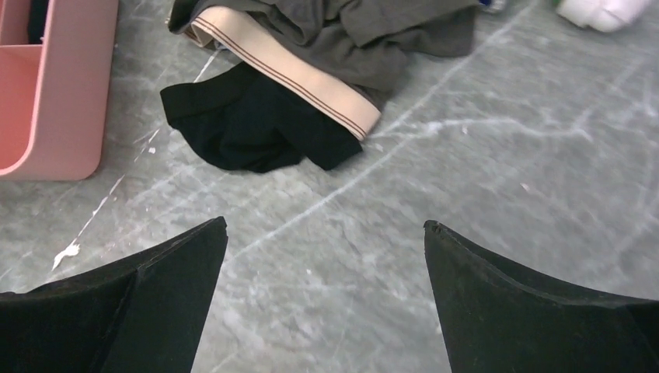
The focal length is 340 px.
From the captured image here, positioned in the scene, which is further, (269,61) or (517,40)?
(517,40)

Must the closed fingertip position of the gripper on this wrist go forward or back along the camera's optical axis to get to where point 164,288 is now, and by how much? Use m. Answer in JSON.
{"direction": "back", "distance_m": 0.051}

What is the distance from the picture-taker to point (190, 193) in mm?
335

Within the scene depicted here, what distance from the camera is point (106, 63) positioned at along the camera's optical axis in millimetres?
347

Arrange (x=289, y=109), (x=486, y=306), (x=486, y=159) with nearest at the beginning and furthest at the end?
1. (x=486, y=306)
2. (x=289, y=109)
3. (x=486, y=159)

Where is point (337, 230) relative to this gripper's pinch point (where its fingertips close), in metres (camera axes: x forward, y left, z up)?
(0.172, -0.008, -0.025)

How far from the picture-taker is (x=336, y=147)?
309 millimetres

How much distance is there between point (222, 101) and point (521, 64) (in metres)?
0.30

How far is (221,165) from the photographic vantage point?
32.0cm

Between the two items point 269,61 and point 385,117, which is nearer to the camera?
point 269,61

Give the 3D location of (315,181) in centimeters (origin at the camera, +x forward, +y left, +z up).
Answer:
(32.9, 1.9, 0.3)

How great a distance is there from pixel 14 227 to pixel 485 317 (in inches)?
17.62

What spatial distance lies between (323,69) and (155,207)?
0.703ft

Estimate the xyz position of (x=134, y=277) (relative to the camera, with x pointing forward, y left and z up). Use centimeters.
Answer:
(8.4, 5.1, -2.3)

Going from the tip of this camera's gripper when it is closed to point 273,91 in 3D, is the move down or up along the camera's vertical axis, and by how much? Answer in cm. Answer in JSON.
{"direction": "up", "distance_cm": 10.2}

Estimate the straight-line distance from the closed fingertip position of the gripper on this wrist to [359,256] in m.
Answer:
0.18

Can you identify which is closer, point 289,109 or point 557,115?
point 289,109

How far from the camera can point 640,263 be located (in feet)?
0.99

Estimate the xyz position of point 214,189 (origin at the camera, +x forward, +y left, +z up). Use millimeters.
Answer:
(334, 121, -5)

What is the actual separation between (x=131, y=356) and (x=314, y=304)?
24.2 cm

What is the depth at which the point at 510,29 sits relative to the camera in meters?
0.34

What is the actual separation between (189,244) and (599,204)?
1.161ft

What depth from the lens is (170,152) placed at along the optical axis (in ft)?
1.12

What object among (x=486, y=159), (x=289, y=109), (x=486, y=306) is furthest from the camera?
(x=486, y=159)

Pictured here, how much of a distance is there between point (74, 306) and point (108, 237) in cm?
32.3

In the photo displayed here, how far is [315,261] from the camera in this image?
31.8 cm

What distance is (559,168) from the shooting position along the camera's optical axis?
0.32 m
